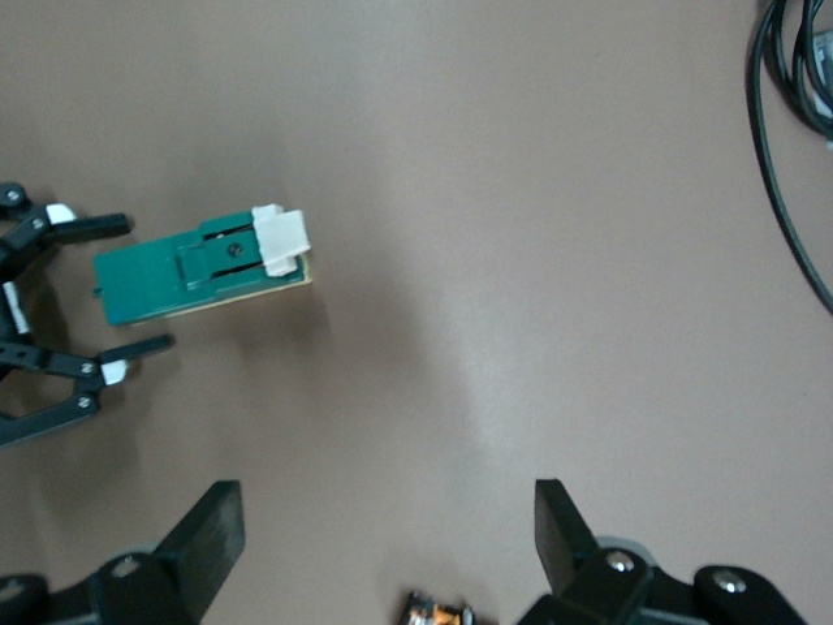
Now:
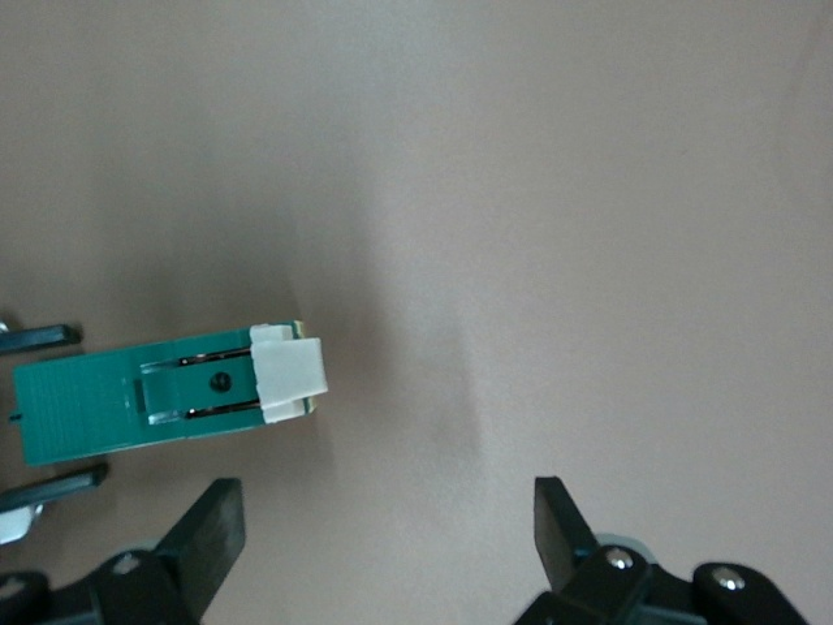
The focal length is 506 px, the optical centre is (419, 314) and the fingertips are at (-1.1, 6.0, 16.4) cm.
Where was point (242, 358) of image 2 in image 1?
[249, 232]
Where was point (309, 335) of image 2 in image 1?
[294, 209]
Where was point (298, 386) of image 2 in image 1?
[289, 245]
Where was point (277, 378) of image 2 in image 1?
[274, 241]
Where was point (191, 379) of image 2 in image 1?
[214, 250]
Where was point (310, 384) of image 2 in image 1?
[297, 242]
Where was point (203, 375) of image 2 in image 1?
[222, 246]
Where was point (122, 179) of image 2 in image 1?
[154, 117]
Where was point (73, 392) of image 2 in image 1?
[134, 270]
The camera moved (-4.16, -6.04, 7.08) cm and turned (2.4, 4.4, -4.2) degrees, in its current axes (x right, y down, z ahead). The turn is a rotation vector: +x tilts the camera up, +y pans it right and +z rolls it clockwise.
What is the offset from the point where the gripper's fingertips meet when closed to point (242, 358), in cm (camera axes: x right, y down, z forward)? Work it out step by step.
Match in image 1: (249, 232)
Lens distortion: small
Without the rotation = (249, 232) rotated by (-2.4, -4.4, 4.2) degrees = (212, 238)
Disparity in y = 238 − 358 = -120 px
Pixels from centre = 238 − 314 = -76 px
Depth = (focal length × move down − pixels from centre × move ahead) / disparity = (506 × (-6.04) − (-76) × 7.08) / (-120) = (-3056.24 − (-538.08)) / (-120) = -2518.16 / (-120) = 21.0 cm
Right of the camera = (x − centre x) × depth / focal length = (242 − 419) × 21.0 / 506 = -7.3 cm
Down from the camera = (y − centre y) × depth / focal length = (358 − 314) × 21.0 / 506 = 1.8 cm
Offset = (right, down, depth) − fingertips = (-7.3, 1.8, 21.0) − (-1.1, 6.0, 16.4) = (-6.2, -4.2, 4.6) cm
Between the fingers? no
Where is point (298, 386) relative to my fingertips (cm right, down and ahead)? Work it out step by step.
Match in image 1: (289, 245)
Lens distortion: small
Without the rotation = (289, 245) rotated by (-2.4, -4.4, 4.2) degrees = (252, 254)
Disparity in y = 254 − 386 = -132 px
Pixels from centre = 254 − 314 = -60 px
Depth = (focal length × move down − pixels from centre × move ahead) / disparity = (506 × (-6.04) − (-60) × 7.08) / (-132) = (-3056.24 − (-424.8)) / (-132) = -2631.44 / (-132) = 19.9 cm
Right of the camera = (x − centre x) × depth / focal length = (298 − 419) × 19.9 / 506 = -4.8 cm
Down from the camera = (y − centre y) × depth / focal length = (386 − 314) × 19.9 / 506 = 2.8 cm
Offset = (right, down, depth) − fingertips = (-4.8, 2.8, 19.9) − (-1.1, 6.0, 16.4) = (-3.7, -3.2, 3.5) cm
Between the fingers? no
